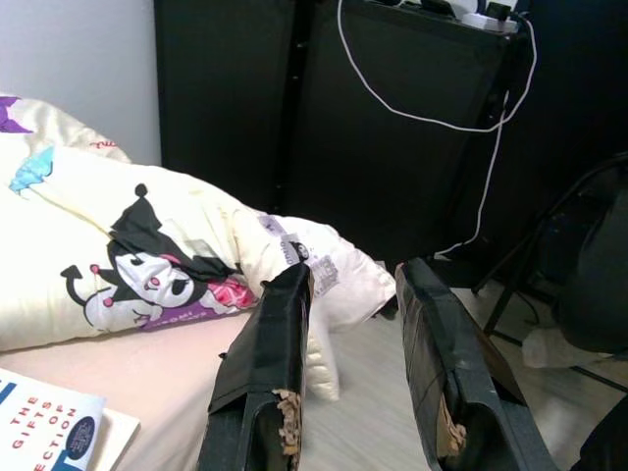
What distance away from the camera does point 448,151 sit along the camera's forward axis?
860 mm

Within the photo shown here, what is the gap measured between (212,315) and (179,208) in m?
0.146

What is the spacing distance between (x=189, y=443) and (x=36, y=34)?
36.32 inches

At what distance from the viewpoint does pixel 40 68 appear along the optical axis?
906 millimetres

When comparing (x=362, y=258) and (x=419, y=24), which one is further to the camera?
(x=419, y=24)

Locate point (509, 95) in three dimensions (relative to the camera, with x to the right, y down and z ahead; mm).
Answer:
(458, -316, 940)

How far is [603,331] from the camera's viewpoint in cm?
55.3

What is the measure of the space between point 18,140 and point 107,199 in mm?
330

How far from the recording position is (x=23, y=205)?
0.503 metres

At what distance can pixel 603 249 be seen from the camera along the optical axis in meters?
0.552

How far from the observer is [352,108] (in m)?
0.925

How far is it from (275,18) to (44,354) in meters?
0.808

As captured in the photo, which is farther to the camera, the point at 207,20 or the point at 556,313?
the point at 207,20

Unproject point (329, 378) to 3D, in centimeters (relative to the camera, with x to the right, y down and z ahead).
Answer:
(2.1, 21.9, 59.0)

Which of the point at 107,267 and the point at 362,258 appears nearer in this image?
the point at 107,267

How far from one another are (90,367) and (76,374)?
0.051 feet

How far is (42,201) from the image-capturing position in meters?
0.511

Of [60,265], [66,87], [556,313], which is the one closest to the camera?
[60,265]

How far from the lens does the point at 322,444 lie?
840 mm

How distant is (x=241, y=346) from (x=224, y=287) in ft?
1.508

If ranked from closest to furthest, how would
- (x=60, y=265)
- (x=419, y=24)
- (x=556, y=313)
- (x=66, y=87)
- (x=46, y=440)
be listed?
(x=46, y=440) < (x=60, y=265) < (x=556, y=313) < (x=419, y=24) < (x=66, y=87)

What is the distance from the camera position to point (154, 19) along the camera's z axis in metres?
1.105

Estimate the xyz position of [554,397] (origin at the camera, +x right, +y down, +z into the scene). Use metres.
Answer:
(0.625, 0.439, 1.040)
